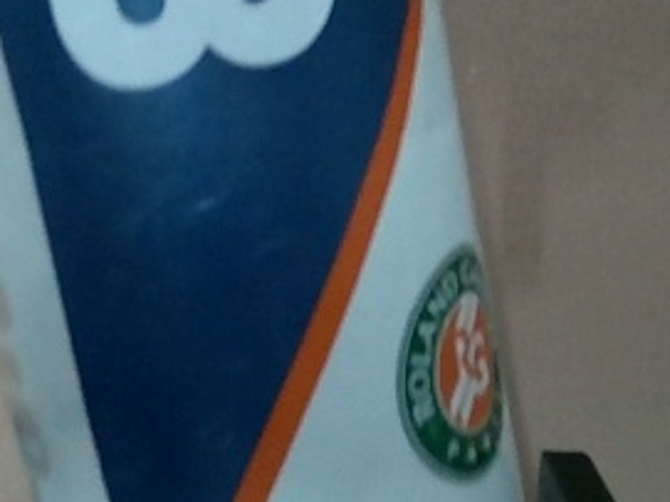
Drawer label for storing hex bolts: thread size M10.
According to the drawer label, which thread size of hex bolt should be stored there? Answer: Hex bolts of thread size M10 should be stored there.
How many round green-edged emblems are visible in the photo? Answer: There is one round green-edged emblem visible.
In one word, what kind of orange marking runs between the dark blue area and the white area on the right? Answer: Stripe
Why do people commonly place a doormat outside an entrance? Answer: A doormat allows people to wipe dirt and moisture from their shoes before entering.
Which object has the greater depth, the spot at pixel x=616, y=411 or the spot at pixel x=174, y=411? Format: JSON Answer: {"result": "spot at pixel x=616, y=411"}
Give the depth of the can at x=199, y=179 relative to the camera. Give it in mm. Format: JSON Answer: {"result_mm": 104}
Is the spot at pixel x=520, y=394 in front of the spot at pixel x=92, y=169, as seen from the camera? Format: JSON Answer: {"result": false}
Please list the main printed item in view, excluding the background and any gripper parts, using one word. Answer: Packaging
